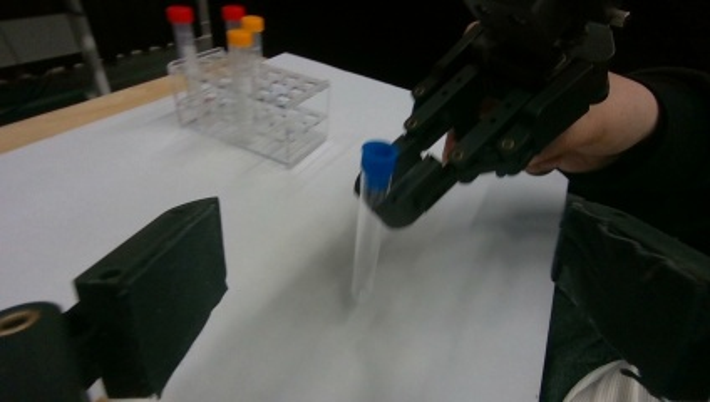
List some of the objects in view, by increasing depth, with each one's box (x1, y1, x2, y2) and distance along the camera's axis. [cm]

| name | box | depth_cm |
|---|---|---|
| clear plastic tube rack | [167, 49, 330, 168] | 34.5 |
| red-capped test tube | [166, 5, 196, 59] | 35.4 |

